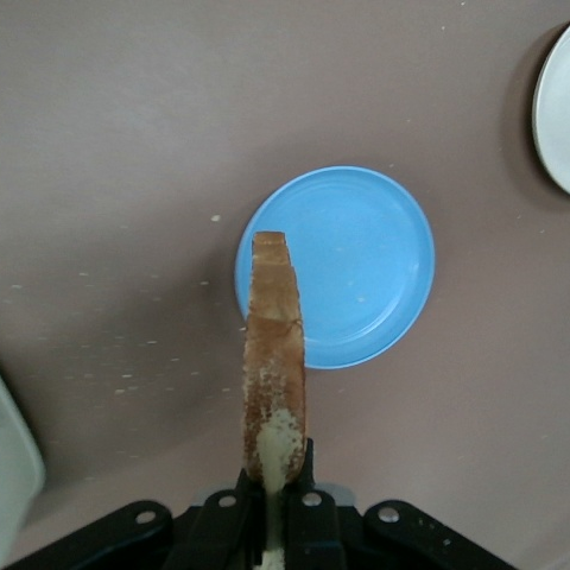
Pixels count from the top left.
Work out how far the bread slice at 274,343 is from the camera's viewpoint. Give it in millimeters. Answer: Approximately 132 mm.
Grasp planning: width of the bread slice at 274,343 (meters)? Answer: Approximately 0.016 m.
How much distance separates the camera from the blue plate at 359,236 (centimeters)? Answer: Approximately 45.6 cm.
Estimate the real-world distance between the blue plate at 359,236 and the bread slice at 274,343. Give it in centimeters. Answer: Approximately 33.5 cm.
